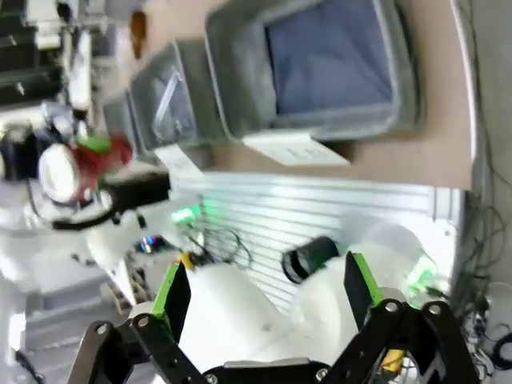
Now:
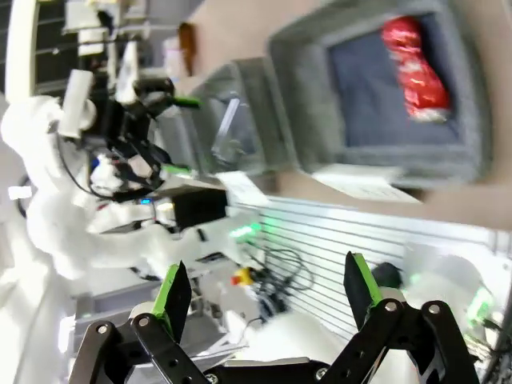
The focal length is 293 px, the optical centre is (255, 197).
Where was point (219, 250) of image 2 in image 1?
[160, 236]
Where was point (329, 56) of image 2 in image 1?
[265, 32]
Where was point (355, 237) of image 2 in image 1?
[291, 212]
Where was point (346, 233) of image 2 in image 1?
[282, 208]
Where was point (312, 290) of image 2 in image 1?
[250, 269]
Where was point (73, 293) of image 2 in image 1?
[23, 290]
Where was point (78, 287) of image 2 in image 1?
[28, 285]
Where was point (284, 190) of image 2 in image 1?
[220, 164]
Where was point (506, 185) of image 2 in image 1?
[436, 142]
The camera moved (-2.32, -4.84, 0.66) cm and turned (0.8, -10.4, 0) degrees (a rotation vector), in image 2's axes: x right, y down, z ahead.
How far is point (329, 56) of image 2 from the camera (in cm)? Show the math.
In image 1: (265, 32)
Lens distortion: too large to triangulate
Depth by eye ≈ 42.5 cm
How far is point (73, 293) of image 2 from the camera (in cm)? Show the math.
In image 1: (23, 290)
Lens distortion: too large to triangulate
Depth by eye ≈ 504.1 cm
